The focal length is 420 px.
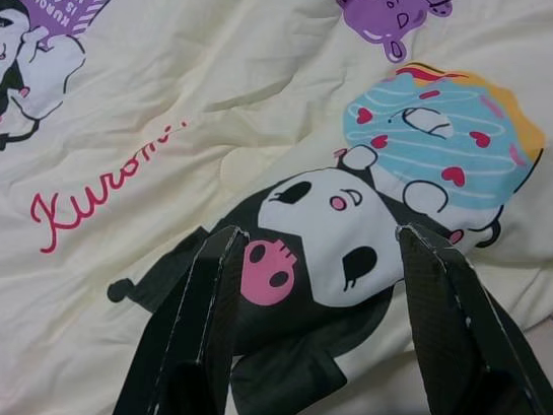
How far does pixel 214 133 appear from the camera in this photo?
328 millimetres

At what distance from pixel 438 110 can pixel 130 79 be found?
0.250 meters

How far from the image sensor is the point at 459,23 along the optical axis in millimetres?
341

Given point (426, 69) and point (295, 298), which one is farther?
point (426, 69)

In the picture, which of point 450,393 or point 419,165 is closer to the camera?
point 450,393

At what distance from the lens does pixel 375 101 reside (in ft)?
1.027

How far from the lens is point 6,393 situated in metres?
0.285

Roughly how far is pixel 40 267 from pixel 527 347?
12.88 inches

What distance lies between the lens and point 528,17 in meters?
0.327

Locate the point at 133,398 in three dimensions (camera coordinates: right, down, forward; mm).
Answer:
(-22, 29, 65)

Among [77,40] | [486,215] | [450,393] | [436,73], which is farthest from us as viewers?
[77,40]

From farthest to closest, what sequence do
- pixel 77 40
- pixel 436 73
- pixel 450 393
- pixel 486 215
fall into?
pixel 77 40 → pixel 436 73 → pixel 486 215 → pixel 450 393

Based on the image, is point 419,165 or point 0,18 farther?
point 0,18

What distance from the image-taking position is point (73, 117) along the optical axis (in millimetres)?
349

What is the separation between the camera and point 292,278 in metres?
0.247

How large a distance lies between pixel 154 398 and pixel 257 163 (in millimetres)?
260

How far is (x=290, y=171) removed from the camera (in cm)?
29.1

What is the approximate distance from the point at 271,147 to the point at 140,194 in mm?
105

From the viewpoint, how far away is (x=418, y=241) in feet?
0.331

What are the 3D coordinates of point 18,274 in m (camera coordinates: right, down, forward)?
(-0.190, 0.049, 0.315)

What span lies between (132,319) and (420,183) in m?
0.202

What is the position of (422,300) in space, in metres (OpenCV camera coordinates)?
(0.034, 0.022, 0.096)

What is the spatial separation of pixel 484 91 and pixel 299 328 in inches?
8.12
